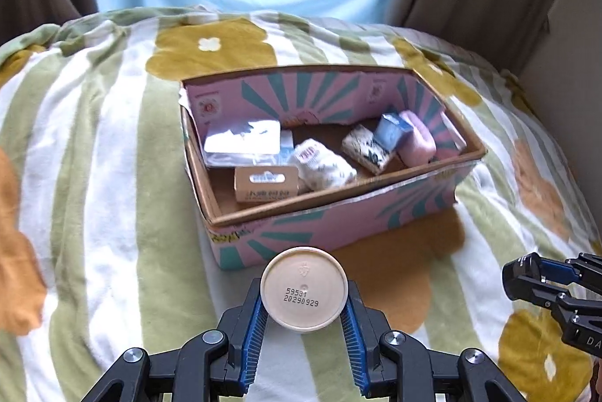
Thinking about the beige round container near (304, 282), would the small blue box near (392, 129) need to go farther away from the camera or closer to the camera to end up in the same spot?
closer
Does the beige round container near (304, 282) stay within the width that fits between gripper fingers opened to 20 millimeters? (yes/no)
No.
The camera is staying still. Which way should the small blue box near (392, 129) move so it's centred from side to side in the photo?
left
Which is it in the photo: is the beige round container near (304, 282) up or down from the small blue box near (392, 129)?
down
